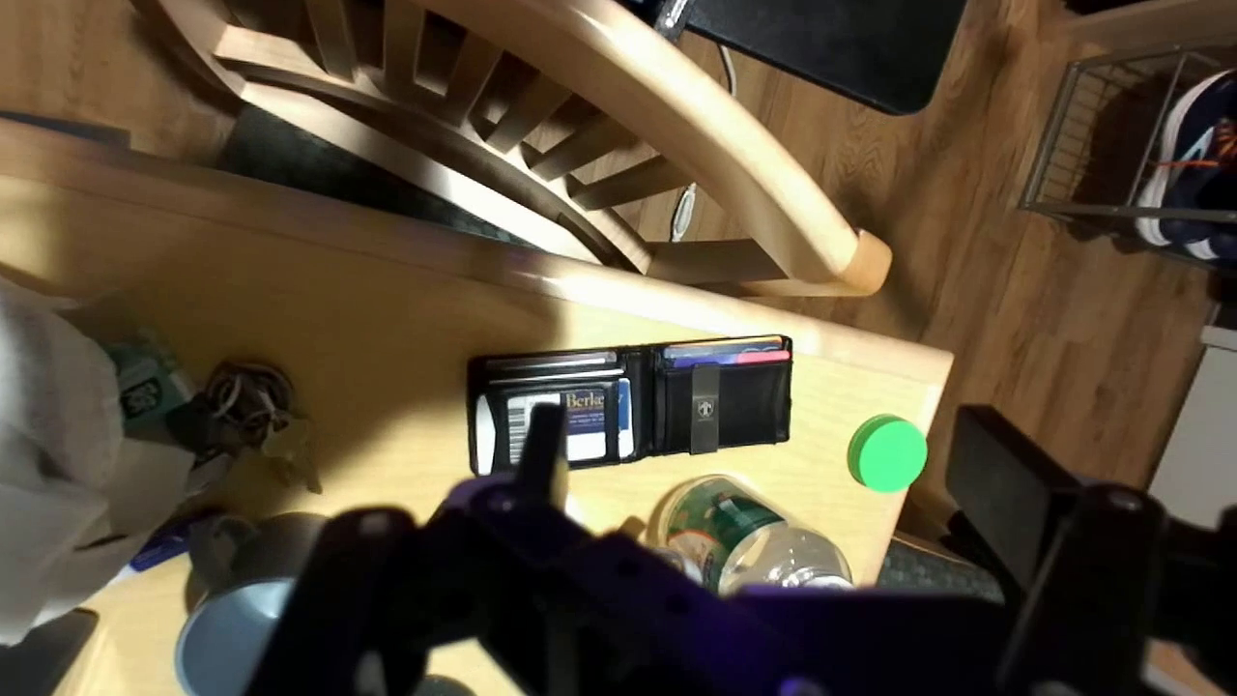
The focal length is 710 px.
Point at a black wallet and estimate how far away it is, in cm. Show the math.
Pixel: (668, 397)
Endpoints: (467, 417), (788, 393)
Size in pixels = √((788 − 467)² + (417 − 393)²) = 322 px
True size ≈ 23.1 cm
Depth = focal length × true size ÷ size in pixels = 710 × 23.1 ÷ 322 = 50.9 cm
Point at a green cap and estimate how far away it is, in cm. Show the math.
Pixel: (886, 455)
Endpoints: (870, 487), (904, 419)
Size in pixels = √((904 − 870)² + (487 − 419)²) = 76 px
True size ≈ 5.9 cm
Depth = focal length × true size ÷ size in pixels = 710 × 5.9 ÷ 76 = 55.1 cm
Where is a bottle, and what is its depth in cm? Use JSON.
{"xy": [719, 525], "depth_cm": 47.5}
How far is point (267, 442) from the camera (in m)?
0.420
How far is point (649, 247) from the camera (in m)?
0.717
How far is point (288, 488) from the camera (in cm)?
44.7
